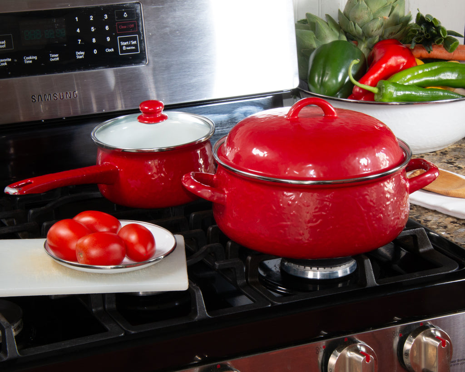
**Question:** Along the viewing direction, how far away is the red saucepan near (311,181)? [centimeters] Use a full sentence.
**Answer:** From where the picture was taken, the red saucepan near (311,181) is about 89.8 cm away.

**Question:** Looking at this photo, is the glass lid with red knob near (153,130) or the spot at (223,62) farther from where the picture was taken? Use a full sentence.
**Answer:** As for the glass lid with red knob near (153,130) and the spot at (223,62), the farther away is the spot at (223,62).

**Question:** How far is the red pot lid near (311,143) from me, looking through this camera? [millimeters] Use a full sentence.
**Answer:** In this image, the depth of the red pot lid near (311,143) is roughly 922 mm.

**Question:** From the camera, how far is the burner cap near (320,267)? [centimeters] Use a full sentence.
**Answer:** The burner cap near (320,267) lies at roughly 98.2 cm from the camera.

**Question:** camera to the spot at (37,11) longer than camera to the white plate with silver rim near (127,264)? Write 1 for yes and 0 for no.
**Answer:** 1

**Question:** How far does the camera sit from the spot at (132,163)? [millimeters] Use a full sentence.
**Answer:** The distance from the camera to the spot at (132,163) is 1091 mm.

